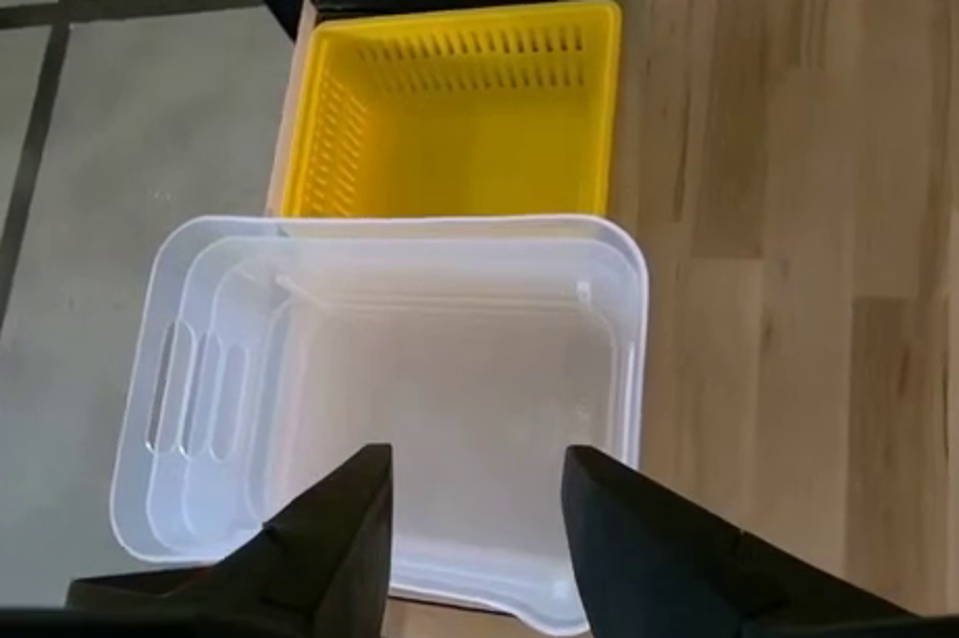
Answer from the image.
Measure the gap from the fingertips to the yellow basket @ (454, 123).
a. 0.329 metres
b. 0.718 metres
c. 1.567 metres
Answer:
a
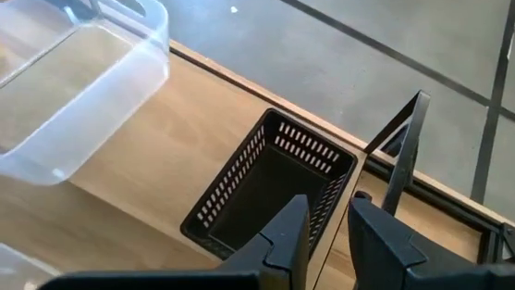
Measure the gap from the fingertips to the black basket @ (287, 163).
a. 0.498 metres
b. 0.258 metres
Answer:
b
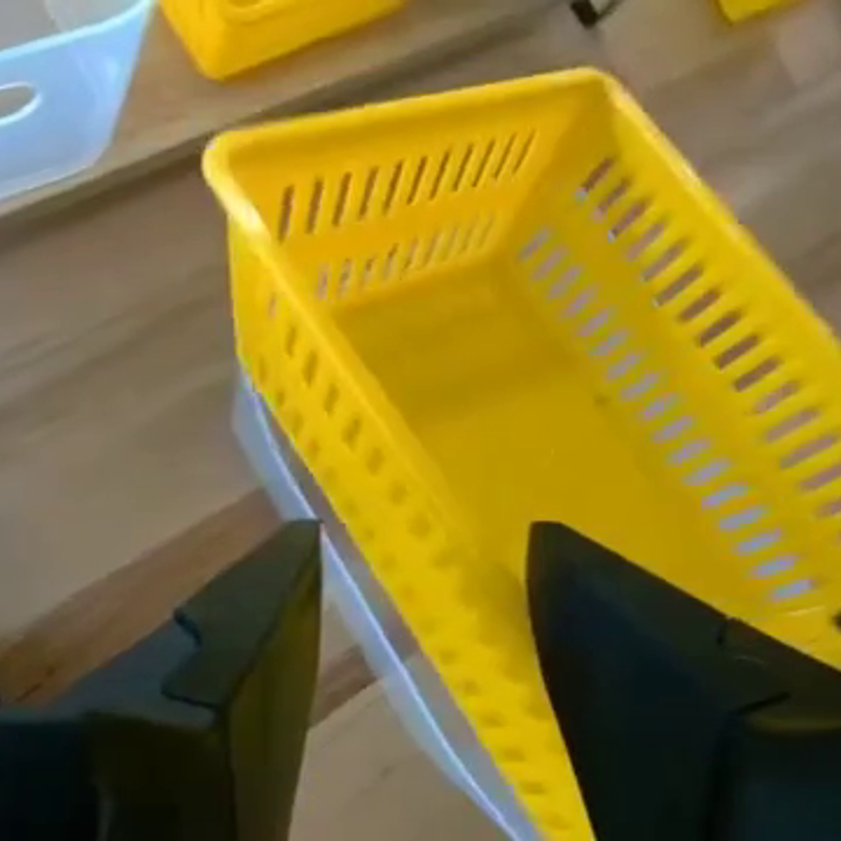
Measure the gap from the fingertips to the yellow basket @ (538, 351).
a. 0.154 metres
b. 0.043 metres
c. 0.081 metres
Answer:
a
